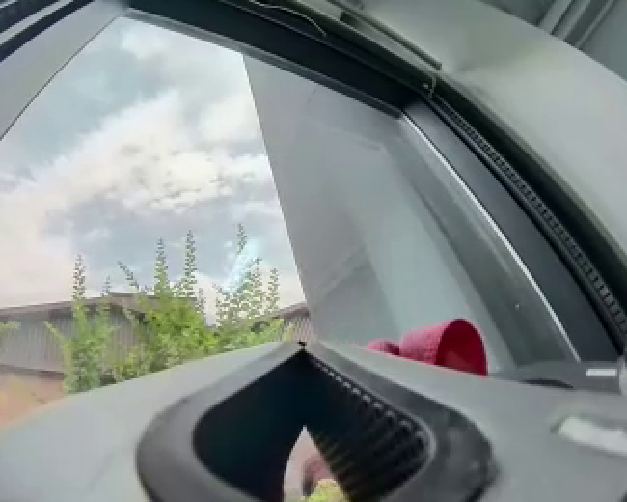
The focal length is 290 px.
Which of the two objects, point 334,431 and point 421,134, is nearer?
point 334,431

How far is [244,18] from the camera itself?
1.233 ft

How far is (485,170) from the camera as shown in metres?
0.488

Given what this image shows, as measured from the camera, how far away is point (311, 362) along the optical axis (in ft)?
0.351

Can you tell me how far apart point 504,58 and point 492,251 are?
42.7cm

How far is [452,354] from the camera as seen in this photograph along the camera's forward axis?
14.2cm

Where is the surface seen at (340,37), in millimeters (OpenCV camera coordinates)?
(55, -389, 445)

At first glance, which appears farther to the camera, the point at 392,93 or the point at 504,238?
the point at 392,93

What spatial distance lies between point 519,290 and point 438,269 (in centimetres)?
19.6

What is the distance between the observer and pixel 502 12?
47.0 cm

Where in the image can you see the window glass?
(141, 205)

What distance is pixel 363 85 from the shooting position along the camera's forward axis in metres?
0.569

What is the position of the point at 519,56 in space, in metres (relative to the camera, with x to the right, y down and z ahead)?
(0.452, -0.390, 0.461)

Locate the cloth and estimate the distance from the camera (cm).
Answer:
(433,344), 13.7 cm

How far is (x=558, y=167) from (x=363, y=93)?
0.431m

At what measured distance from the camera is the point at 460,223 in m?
0.555

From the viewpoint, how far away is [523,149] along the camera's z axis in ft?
1.558

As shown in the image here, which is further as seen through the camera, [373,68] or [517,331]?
[373,68]

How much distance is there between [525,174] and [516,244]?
132mm
